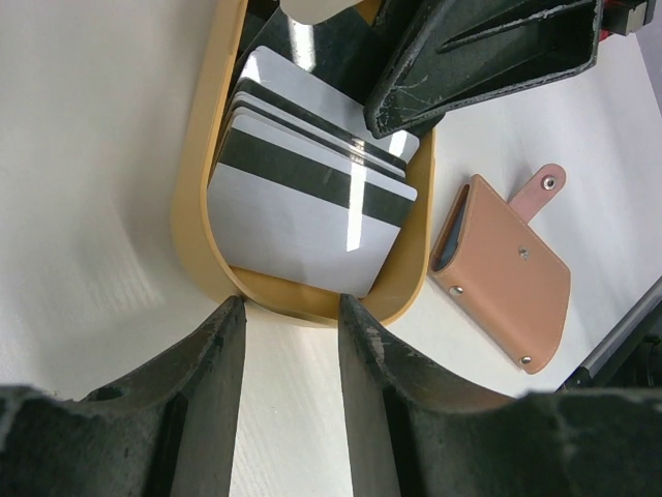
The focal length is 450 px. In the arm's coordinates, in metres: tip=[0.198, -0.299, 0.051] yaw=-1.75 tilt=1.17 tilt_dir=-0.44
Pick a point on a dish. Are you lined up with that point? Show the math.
Dish: pixel (191, 215)
Spot straight below the gripper: (285, 306)
Error right in the picture ~ -0.033 m
Error up in the picture ~ 0.029 m
Picture right, in the arm's axes = (cos(yaw), sin(yaw)) = (cos(-1.75), sin(-1.75)) = (-0.178, -0.984)
Picture up, in the arm's axes = (-sin(yaw), cos(yaw)) = (0.984, -0.178)
Move = error right * picture right + error up * picture up = -0.033 * (-0.178, -0.984) + 0.029 * (0.984, -0.178) = (0.034, 0.027) m
New position = tip + move = (0.198, -0.299) + (0.034, 0.027) = (0.232, -0.272) m
Distance to move = sqrt(0.034**2 + 0.027**2) = 0.043 m
Lined up (within 0.02 m)? 0.043 >= 0.02, so no
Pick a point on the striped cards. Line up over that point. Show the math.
Striped cards: pixel (306, 202)
Spot straight below the gripper: (285, 306)
Error right in the picture ~ 0.013 m
Error up in the picture ~ 0.041 m
Picture right, in the arm's axes = (cos(yaw), sin(yaw)) = (cos(-1.75), sin(-1.75)) = (-0.178, -0.984)
Picture up, in the arm's axes = (-sin(yaw), cos(yaw)) = (0.984, -0.178)
Move = error right * picture right + error up * picture up = 0.013 * (-0.178, -0.984) + 0.041 * (0.984, -0.178) = (0.038, -0.020) m
New position = tip + move = (0.198, -0.299) + (0.038, -0.020) = (0.236, -0.319) m
Distance to move = sqrt(0.038**2 + (-0.020)**2) = 0.043 m
Lined up to begin with (within 0.02 m)? 0.043 >= 0.02, so no
